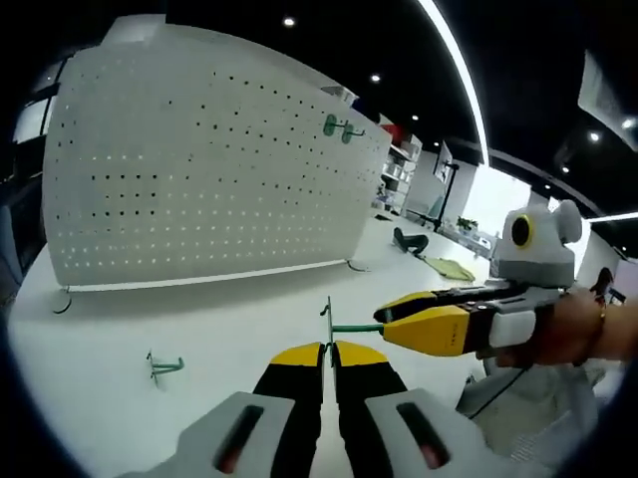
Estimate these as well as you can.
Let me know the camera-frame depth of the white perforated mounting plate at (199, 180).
It's 260 mm away.
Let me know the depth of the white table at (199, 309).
It's 268 mm away.
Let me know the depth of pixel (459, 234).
It's 2816 mm away.
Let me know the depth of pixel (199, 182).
It's 262 mm away.
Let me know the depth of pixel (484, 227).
It's 4280 mm away.
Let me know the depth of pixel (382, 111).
It's 3964 mm away.
